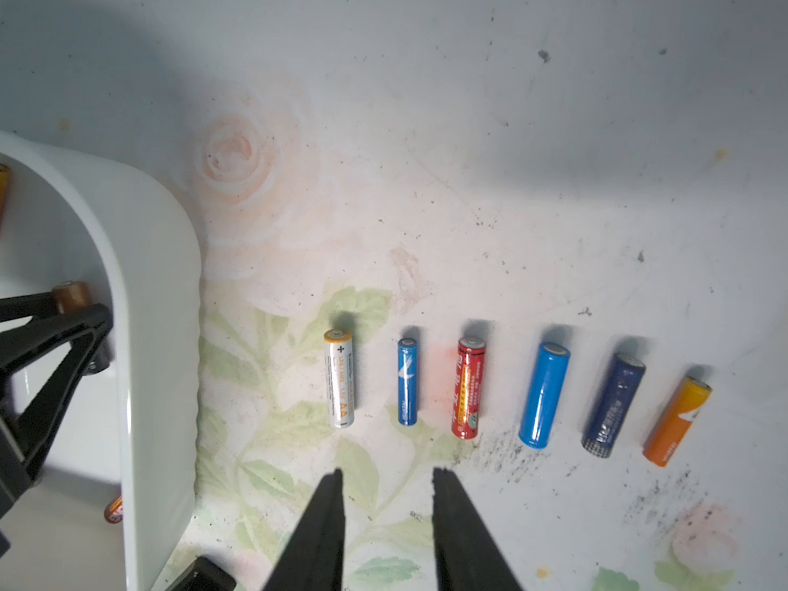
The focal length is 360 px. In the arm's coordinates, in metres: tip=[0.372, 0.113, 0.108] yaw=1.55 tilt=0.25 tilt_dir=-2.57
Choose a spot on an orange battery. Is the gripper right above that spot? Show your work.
Orange battery: pixel (691, 395)
Where the gripper would land: (405, 336)
Offset right in the picture ≈ 0.132 m
Offset up in the picture ≈ -0.016 m
Picture right, in the arm's axes = (cos(yaw), sin(yaw)) = (cos(1.55), sin(1.55)) = (0.021, 1.000)
Picture up, in the arm's axes = (-sin(yaw), cos(yaw)) = (-1.000, 0.021)
Move = offset right × picture right + offset up × picture up = 0.132 × (0.021, 1.000) + (-0.016) × (-1.000, 0.021) = (0.019, 0.132) m
Target = tip + move = (0.372, 0.113) + (0.019, 0.132) = (0.391, 0.245) m
Distance to move = √(0.019² + 0.132²) = 0.133 m
Lined up (within 0.02 m)? 0.133 ≥ 0.02, so no
